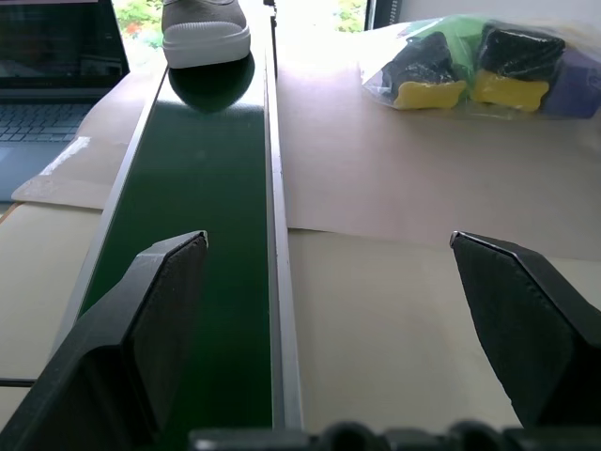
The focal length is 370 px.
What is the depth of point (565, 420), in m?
0.065
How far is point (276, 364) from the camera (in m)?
0.121
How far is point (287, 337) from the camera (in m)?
0.129
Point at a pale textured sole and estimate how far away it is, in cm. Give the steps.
Location: (201, 42)
Edges: (164, 48), (249, 38)
Size in pixels = sqrt((249 - 164)^2 + (48 - 38)^2) = 86 px
Physical size ≈ 6.6 cm
Distance = focal length * physical size / size in pixels = 370 * 6.6 / 86 = 28.4 cm
